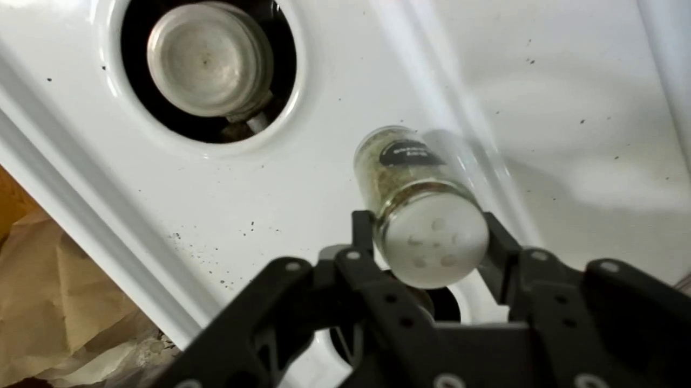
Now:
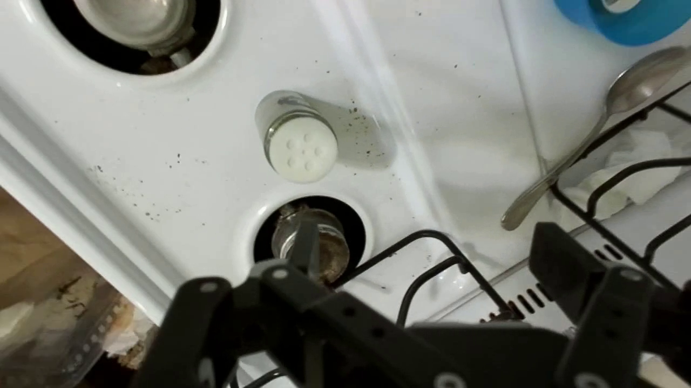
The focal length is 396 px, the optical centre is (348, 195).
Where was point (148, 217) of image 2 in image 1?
[222, 285]
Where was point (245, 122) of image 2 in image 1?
[322, 189]
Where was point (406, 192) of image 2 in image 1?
hidden
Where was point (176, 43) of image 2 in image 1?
[254, 108]
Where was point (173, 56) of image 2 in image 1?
[249, 121]
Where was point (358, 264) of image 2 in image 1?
hidden
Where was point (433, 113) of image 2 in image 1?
[554, 178]
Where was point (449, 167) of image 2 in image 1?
[576, 244]
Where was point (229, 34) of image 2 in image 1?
[307, 94]
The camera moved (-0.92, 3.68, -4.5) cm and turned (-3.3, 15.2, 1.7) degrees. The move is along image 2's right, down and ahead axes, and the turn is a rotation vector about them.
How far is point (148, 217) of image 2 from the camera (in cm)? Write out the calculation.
Same point in image 1: (222, 285)
Lens distortion: small
Without the rotation = (222, 285) rotated by (3.3, -15.2, -1.7) degrees = (98, 277)
Parallax in y = 277 − 217 = 60 px
Pixels from centre = 277 − 195 = 82 px
Depth = (focal length × move down − pixels from centre × move ahead) ÷ parallax = (396 × 3.68 − 82 × (-4.5)) ÷ 60 = (1457.28 − (-369)) ÷ 60 = 1826.28 ÷ 60 = 30.4 cm
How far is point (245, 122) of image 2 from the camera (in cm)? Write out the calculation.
Same point in image 1: (322, 189)
Lens distortion: small
Without the rotation = (322, 189) rotated by (3.3, -15.2, -1.7) degrees = (211, 167)
Parallax in y = 167 − 122 = 45 px
Pixels from centre = 167 − 195 = -28 px
Depth = (focal length × move down − pixels from centre × move ahead) ÷ parallax = (396 × 3.68 − (-28) × (-4.5)) ÷ 45 = (1457.28 − 126) ÷ 45 = 1331.28 ÷ 45 = 29.6 cm
